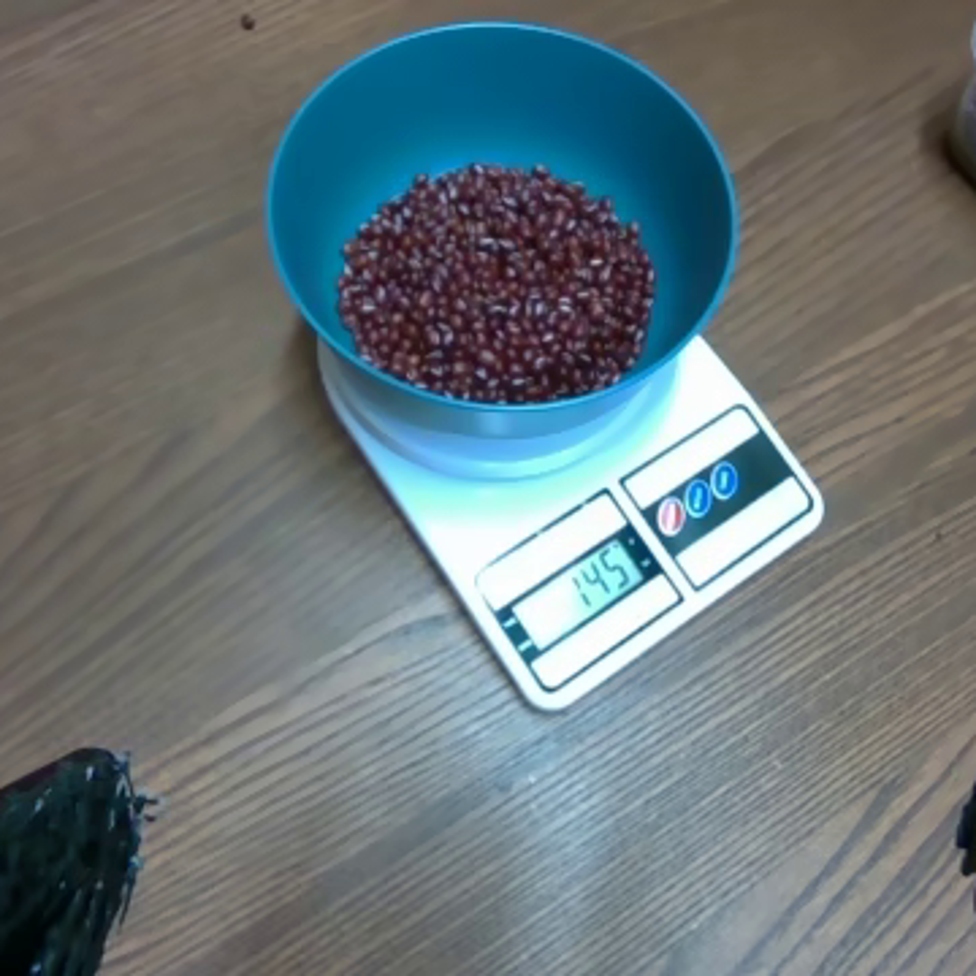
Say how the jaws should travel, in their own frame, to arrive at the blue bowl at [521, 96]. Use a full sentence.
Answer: The displacement from the fingertips to the blue bowl in the end-effector frame is 1.7 centimeters to the left, 5.9 centimeters up and 32.4 centimeters forward.
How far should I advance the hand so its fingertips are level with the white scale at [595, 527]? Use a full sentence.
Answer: Along the gripper's pointing direction, the white scale lies ahead of the fingertips by 24.3 centimeters.
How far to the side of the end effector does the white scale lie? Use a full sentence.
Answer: The arm's lateral step to align the jaws with the white scale is 1.3 centimeters to the right.
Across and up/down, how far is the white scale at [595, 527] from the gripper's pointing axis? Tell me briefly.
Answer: It's 1.3 centimeters to the right and 9.7 centimeters down.
